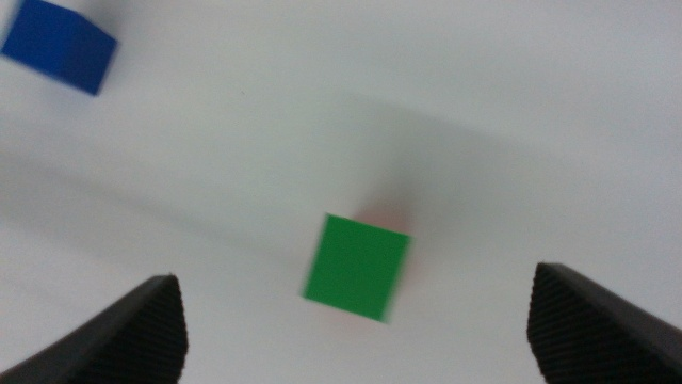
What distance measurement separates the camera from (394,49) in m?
0.402

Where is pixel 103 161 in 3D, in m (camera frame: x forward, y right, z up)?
(0.417, -0.204, 0.025)

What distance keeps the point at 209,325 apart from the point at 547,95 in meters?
0.325

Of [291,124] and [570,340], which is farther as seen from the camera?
[291,124]

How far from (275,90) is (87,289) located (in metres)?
0.228

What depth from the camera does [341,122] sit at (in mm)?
395

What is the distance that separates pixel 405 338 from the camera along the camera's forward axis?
1.203 feet

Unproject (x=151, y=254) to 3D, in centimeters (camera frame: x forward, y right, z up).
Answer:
(39.9, -15.6, -5.2)

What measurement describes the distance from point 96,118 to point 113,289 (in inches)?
5.84

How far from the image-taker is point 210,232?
39.5 centimetres

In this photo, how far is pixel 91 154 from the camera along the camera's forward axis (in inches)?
16.51

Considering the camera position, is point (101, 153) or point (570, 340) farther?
point (101, 153)

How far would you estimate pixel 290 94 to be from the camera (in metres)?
0.403

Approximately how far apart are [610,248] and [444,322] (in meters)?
0.134

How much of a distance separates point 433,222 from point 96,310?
0.285 meters

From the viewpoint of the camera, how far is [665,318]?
0.345m

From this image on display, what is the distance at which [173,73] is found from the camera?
16.56 inches

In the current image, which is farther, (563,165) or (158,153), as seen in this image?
(158,153)

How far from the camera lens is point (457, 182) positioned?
14.94 inches

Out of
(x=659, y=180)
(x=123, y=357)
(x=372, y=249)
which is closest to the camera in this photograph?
(x=123, y=357)

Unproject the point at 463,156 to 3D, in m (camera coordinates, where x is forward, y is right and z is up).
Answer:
(0.383, 0.096, 0.027)

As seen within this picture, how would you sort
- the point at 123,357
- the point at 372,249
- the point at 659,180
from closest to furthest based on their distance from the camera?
1. the point at 123,357
2. the point at 372,249
3. the point at 659,180

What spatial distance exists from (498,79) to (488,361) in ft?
0.718
